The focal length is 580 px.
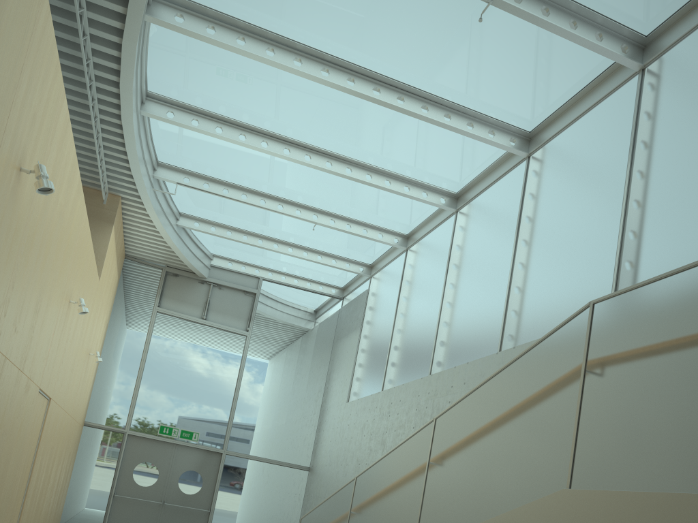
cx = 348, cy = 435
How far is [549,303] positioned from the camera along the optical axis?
6.06m

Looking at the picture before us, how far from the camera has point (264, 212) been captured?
10.1 m

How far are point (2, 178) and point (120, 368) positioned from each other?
8.58 metres

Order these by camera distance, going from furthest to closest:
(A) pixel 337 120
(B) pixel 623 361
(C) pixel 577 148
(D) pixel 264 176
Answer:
1. (D) pixel 264 176
2. (A) pixel 337 120
3. (C) pixel 577 148
4. (B) pixel 623 361

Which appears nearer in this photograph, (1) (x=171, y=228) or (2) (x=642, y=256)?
(2) (x=642, y=256)

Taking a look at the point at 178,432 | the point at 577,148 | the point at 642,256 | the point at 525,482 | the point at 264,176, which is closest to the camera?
the point at 525,482

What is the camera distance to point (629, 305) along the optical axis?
281cm

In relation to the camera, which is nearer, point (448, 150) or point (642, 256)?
point (642, 256)

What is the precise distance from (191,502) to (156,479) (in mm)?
852

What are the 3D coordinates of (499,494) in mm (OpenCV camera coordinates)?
(904, 356, 3466)

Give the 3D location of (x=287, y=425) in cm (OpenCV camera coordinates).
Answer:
(-137, -19, 1282)

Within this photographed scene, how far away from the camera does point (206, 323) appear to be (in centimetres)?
1232

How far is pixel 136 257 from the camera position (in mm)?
11915

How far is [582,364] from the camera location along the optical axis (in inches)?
119

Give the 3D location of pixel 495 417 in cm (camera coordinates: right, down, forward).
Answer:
(93, -11, 368)

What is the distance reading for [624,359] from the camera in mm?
2766

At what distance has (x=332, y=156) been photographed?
7995 mm

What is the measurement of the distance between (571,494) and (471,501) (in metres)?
0.93

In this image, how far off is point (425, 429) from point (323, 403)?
8.55 meters

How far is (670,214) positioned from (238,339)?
366 inches

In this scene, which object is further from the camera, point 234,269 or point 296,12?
point 234,269

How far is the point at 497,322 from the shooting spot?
22.8 feet

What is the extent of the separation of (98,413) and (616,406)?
1076cm
